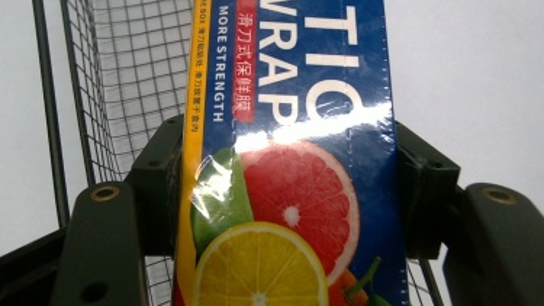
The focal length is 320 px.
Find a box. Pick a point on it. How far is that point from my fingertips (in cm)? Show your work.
Where the fingertips would meet: pixel (274, 137), depth ≈ 11.2 cm
Box: pixel (290, 237), depth ≈ 7.3 cm
Forward = object depth - fingertip depth = 7.3 - 11.2 = -3.9 cm
Right of the fingertips ≈ 0.0 cm
Down from the fingertips ≈ 2.2 cm
Total distance = √(forward² + right² + down²) = √((-3.9)² + 0.0² + 2.2²) = 4.5 cm
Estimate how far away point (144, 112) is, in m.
0.241
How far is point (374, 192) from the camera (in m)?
0.077
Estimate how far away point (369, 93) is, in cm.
8.3
